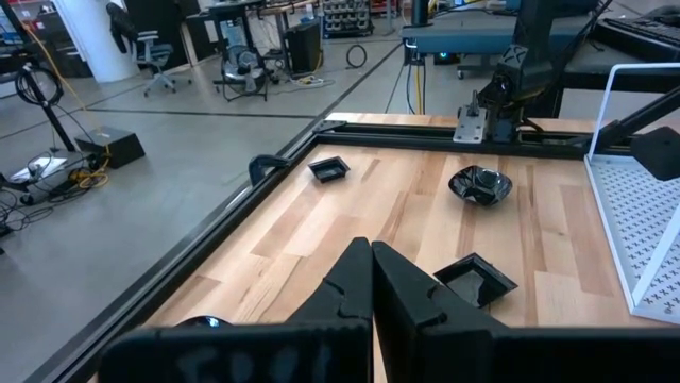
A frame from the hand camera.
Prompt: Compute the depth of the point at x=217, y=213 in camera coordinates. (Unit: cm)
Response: 216

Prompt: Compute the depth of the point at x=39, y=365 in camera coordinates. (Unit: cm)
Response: 138

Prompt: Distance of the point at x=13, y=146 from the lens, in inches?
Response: 131

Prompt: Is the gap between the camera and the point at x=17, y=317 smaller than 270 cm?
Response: yes

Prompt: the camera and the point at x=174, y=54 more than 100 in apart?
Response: yes

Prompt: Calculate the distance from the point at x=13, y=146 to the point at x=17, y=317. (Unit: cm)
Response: 261

